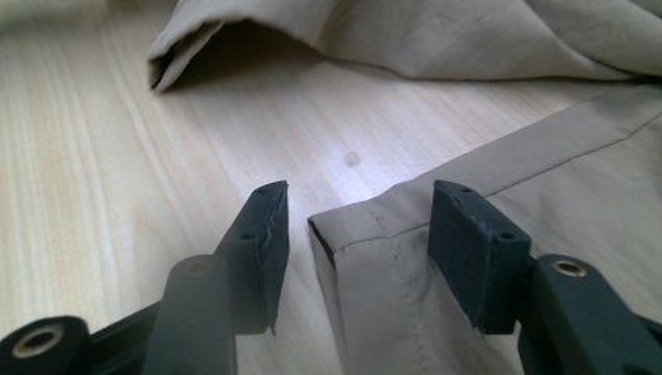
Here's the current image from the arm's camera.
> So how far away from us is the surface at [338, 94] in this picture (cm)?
roughly 14.5 cm
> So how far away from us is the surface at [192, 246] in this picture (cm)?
roughly 12.0 cm
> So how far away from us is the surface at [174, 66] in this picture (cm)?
roughly 15.4 cm
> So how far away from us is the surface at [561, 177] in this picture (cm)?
roughly 9.6 cm
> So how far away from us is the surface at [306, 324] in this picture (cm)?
roughly 10.3 cm
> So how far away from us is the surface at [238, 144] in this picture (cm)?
roughly 13.8 cm
